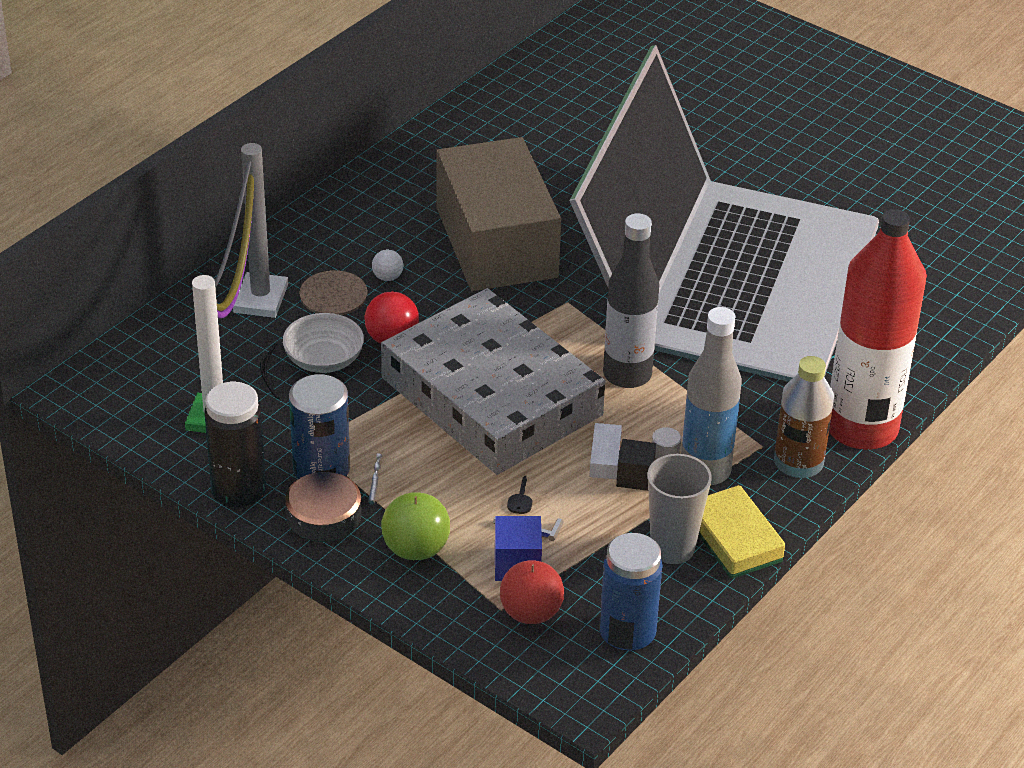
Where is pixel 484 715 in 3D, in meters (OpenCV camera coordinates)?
(-0.039, 0.467, 3.305)

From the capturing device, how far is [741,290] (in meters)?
2.966

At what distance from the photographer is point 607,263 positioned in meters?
2.838

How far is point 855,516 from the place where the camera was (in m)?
3.617

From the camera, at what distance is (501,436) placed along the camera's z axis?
2685 millimetres

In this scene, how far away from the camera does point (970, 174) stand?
3180 millimetres

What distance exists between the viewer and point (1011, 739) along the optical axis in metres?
3.293

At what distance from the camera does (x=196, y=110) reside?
438.1cm

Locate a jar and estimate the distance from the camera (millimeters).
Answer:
(630, 591), 2457 millimeters

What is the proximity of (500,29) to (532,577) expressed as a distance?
1.091 meters

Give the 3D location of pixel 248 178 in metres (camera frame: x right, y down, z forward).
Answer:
(-0.315, -0.246, 2.809)

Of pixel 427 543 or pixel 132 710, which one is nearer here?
pixel 427 543

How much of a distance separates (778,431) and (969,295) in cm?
42.0

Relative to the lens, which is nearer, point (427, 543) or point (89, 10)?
point (427, 543)

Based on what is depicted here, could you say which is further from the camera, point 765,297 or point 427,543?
point 765,297

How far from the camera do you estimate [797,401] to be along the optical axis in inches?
104.85

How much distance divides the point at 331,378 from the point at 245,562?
0.817 metres

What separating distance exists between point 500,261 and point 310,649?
29.40 inches
